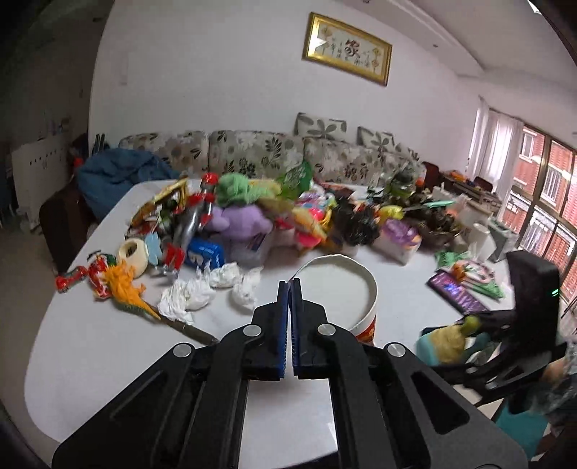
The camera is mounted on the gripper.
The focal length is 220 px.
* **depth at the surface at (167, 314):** 24 centimeters.
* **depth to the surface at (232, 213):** 32 centimeters.
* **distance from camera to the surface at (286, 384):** 20 centimeters.
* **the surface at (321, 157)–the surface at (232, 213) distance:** 176 centimeters.
